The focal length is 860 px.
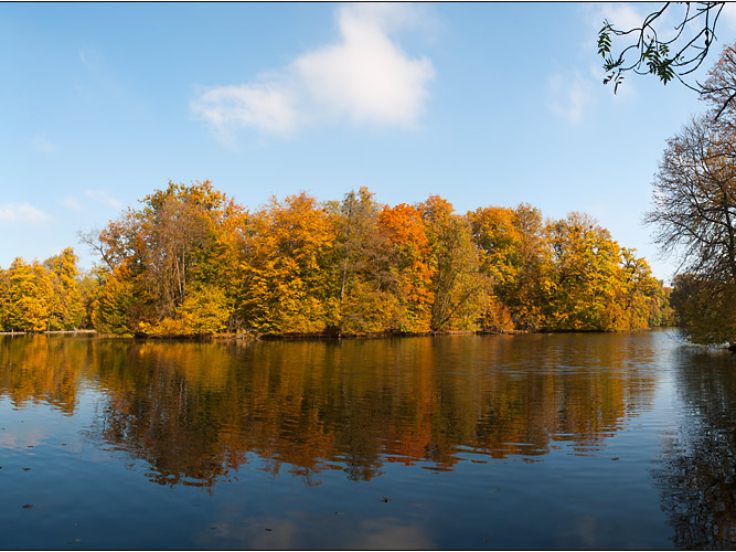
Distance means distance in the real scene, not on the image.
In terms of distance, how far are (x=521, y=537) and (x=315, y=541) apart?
1816mm

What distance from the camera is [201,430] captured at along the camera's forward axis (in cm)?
1375

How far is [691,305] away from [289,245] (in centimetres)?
2856

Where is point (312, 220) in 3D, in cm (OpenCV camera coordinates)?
(-402, -380, 5927)

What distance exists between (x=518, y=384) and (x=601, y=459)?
34.3 ft

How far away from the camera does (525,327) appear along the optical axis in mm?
79175

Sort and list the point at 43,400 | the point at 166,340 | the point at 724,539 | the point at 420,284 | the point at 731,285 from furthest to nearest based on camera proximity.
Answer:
the point at 420,284 > the point at 166,340 > the point at 731,285 > the point at 43,400 > the point at 724,539

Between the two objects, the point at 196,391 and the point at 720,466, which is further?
the point at 196,391

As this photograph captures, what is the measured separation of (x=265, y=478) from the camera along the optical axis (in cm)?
1001

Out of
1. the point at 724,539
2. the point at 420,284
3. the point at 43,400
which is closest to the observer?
the point at 724,539

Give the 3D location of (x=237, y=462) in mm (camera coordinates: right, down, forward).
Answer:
(-1701, 2388, 10966)

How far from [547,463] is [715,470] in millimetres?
1819

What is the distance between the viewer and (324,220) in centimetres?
6054

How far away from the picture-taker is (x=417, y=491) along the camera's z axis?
9.52 metres

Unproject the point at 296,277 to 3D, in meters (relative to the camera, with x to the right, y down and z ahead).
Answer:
(-5.11, 0.11, 58.86)

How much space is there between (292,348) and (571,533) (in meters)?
36.3

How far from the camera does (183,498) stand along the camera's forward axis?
8.92 meters

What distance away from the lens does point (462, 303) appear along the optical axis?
231 ft

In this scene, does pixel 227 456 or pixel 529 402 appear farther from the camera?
pixel 529 402

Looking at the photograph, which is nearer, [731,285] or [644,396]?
[644,396]

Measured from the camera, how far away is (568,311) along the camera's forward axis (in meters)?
79.0

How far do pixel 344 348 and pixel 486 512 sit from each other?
35214 mm

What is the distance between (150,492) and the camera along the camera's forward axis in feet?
30.0
